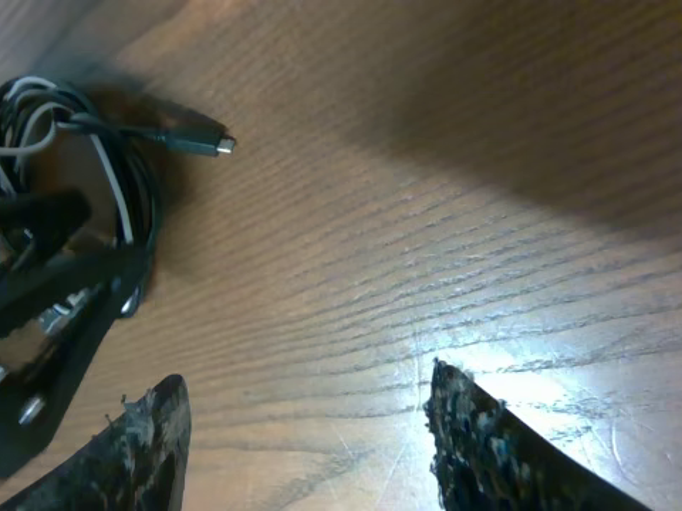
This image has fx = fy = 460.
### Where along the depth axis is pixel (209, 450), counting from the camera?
22.6 centimetres

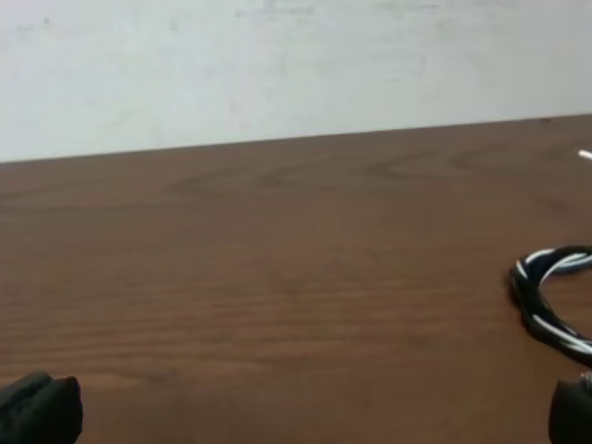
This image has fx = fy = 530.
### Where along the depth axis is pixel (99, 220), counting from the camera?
47.4 centimetres

